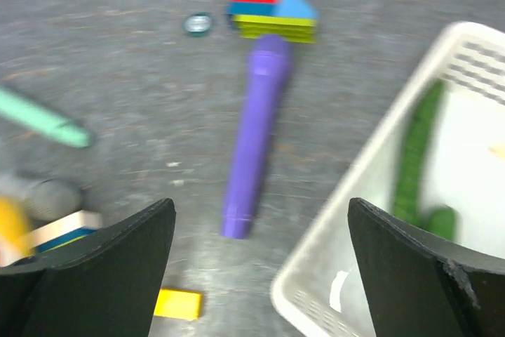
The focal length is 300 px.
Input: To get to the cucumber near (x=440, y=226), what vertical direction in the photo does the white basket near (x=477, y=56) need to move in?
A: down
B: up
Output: A
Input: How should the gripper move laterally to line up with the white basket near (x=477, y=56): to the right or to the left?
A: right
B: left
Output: A
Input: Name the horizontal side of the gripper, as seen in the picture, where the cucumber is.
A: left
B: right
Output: B
